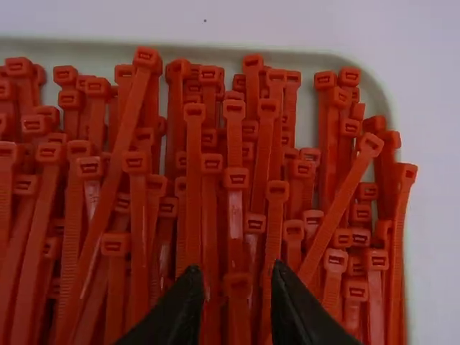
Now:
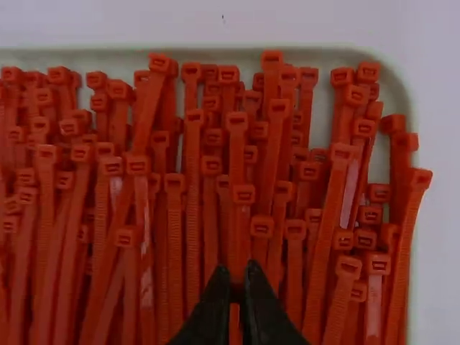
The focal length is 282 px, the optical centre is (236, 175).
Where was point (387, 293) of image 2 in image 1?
[386, 290]
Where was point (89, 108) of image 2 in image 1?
[57, 105]
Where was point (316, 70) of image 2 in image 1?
[299, 73]
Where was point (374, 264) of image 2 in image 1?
[373, 259]
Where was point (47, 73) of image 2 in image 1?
[4, 65]
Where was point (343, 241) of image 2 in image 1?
[341, 238]
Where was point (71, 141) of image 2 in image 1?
[33, 142]
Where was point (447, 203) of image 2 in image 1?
[425, 200]
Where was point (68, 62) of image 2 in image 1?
[31, 55]
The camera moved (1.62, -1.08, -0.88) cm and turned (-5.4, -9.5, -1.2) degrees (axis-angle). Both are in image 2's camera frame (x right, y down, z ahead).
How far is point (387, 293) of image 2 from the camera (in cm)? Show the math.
Match in image 1: (386, 290)
Lens distortion: small
Without the rotation = (386, 290) rotated by (5.4, 9.5, 1.2) degrees = (443, 274)
Shift in x = 443 - 387 = 56 px
Pixels from centre = 443 - 236 = 207 px
Depth = (focal length · move right - pixels from centre · move ahead) / shift = (282 · 1.62 - 207 · (-0.88)) / 56 = (456.84 - (-182.16)) / 56 = 639 / 56 = 11.4 cm
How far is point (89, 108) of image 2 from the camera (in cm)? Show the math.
Match in image 1: (57, 105)
Lens distortion: small
Without the rotation = (57, 105) rotated by (5.4, 9.5, 1.2) degrees = (115, 80)
Shift in y = 80 - 108 = -28 px
Pixels from centre = 80 - 175 = -95 px
Depth = (focal length · move down - pixels from centre · move ahead) / shift = (282 · (-1.08) - (-95) · (-0.88)) / (-28) = (-304.56 - 83.6) / (-28) = -388.16 / (-28) = 13.9 cm
